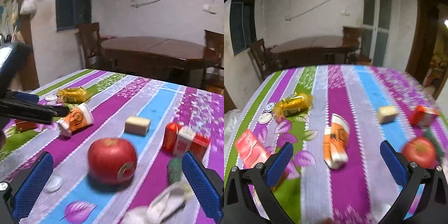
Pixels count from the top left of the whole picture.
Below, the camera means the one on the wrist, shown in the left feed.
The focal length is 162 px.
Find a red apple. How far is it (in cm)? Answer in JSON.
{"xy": [112, 160], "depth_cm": 20.4}
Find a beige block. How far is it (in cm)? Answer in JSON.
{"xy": [137, 125], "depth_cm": 32.6}
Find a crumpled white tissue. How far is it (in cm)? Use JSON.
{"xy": [149, 213], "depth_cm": 15.4}
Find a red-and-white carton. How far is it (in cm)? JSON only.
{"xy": [186, 141], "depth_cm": 24.8}
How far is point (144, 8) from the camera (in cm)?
185.7
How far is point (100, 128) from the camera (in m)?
0.36
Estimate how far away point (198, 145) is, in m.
0.23
